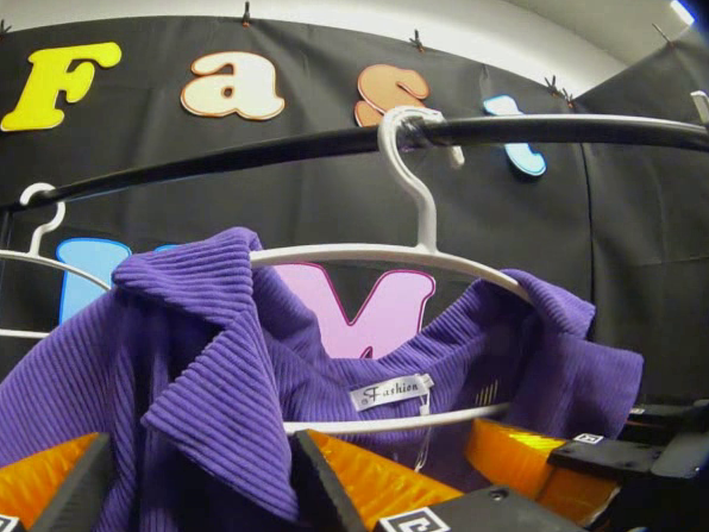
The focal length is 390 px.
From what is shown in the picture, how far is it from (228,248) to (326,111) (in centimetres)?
76.0

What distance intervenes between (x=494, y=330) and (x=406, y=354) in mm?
62

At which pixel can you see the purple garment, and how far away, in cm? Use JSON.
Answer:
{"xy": [206, 382], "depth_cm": 10.5}

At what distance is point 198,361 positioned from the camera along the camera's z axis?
0.11 metres

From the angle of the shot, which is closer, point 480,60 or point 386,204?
point 386,204

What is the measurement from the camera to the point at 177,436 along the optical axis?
0.09 meters

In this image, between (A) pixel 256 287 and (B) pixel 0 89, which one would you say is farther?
(B) pixel 0 89

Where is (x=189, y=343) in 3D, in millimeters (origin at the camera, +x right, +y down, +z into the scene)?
(-58, 33, 126)

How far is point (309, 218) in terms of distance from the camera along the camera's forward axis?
0.74m

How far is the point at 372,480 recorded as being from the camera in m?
0.10

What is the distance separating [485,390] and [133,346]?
0.684 feet

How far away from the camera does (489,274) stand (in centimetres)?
21.3

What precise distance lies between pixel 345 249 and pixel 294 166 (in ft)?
2.06

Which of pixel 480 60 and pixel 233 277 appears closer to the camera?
pixel 233 277

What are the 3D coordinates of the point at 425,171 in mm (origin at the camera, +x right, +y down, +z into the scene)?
(169, -227, 823)

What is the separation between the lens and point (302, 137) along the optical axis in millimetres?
218

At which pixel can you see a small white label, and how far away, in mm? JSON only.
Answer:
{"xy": [391, 393], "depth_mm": 220}

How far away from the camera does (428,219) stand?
0.20m

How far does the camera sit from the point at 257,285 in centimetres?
15.3
